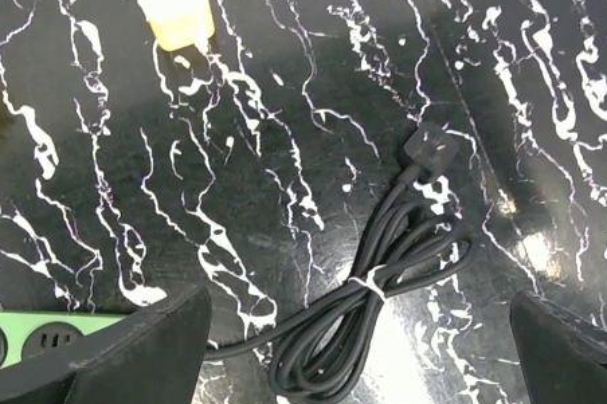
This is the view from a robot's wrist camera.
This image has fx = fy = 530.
What's the approach distance from the fingertips to the light green power strip at x=19, y=324? A rough figure will do. Tell me briefly.
77 millimeters in the pointing direction.
How far should you strafe to line up with the light green power strip at x=19, y=324? A rough figure will do. Tell me briefly.
Looks like 208 millimeters to the left.
